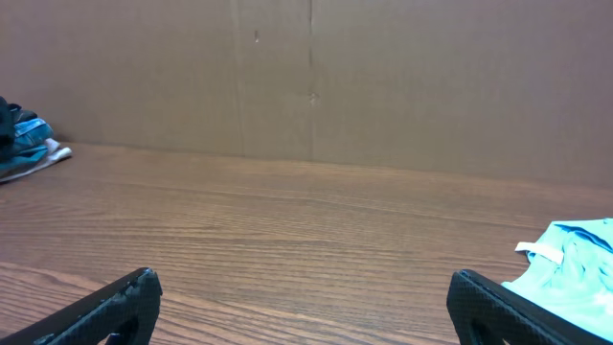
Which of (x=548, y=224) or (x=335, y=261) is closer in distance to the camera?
(x=335, y=261)

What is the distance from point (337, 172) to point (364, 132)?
0.303 feet

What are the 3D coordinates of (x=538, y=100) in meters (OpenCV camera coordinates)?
(0.388, -0.118, 0.509)

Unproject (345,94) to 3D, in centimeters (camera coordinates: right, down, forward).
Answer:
(7.6, -14.1, 57.1)

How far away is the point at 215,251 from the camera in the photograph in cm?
39.1

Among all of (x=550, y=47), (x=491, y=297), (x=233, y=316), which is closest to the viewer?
(x=491, y=297)

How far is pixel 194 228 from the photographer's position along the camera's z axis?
1.430 ft

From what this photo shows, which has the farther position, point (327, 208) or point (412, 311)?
point (327, 208)

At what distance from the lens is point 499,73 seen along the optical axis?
505 mm

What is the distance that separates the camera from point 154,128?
689 millimetres

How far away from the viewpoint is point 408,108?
55.9cm

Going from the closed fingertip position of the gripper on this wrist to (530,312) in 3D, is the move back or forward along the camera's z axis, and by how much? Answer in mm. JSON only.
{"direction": "back", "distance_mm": 30}

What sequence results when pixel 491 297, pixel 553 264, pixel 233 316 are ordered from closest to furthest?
pixel 491 297
pixel 233 316
pixel 553 264

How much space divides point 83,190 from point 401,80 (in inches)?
23.06

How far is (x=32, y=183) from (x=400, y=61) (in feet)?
2.267

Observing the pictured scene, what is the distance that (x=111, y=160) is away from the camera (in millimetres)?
653

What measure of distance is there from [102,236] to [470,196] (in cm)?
56.1

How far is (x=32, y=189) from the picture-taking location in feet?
1.768

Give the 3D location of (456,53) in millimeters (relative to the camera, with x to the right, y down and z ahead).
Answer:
(250, -193, 505)

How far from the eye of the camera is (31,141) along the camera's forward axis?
1.911ft

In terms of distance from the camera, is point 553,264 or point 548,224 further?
point 548,224

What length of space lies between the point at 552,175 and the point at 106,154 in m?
0.894

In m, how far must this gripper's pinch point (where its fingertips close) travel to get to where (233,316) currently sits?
0.244

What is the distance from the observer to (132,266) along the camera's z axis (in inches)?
14.41

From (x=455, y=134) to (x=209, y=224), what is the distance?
450 millimetres

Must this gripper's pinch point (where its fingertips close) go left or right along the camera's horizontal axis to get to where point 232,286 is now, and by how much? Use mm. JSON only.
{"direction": "left", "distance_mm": 78}

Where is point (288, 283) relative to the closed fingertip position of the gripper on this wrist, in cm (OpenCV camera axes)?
(-1.6, 8.9, 24.9)
